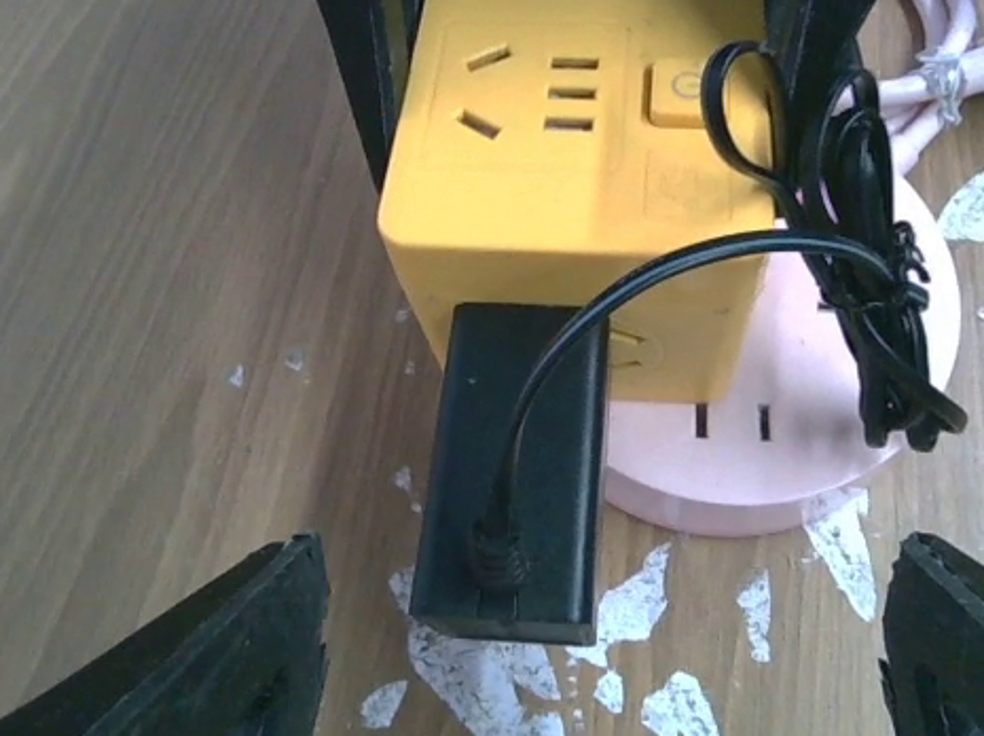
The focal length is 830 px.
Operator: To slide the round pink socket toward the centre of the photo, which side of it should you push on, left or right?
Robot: right
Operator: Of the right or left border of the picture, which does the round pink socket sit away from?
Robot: left
